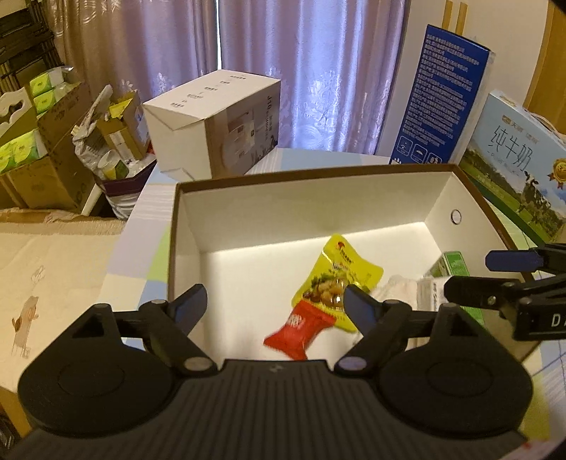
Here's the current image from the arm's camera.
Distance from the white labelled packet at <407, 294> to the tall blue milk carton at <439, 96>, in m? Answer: 0.260
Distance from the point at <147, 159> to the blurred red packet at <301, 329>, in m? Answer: 0.807
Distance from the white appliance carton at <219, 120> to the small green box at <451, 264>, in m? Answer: 0.330
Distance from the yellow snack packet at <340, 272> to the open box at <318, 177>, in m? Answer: 0.114
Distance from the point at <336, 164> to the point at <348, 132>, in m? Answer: 0.989
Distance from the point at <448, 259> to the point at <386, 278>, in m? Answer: 0.082
